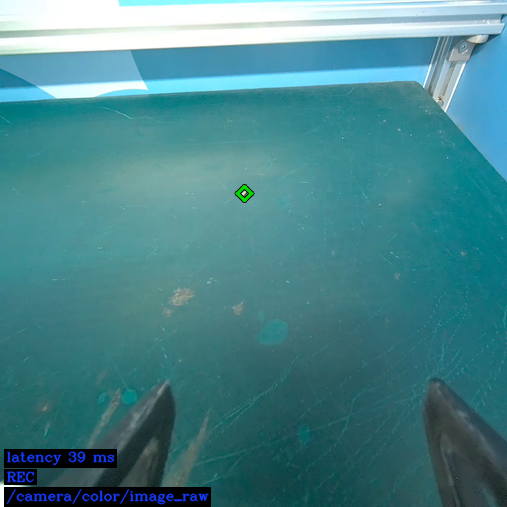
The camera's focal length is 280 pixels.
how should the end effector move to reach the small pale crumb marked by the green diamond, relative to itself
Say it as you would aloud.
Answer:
left: forty-five millimetres, up: eight millimetres, forward: one hundred eighty-eight millimetres
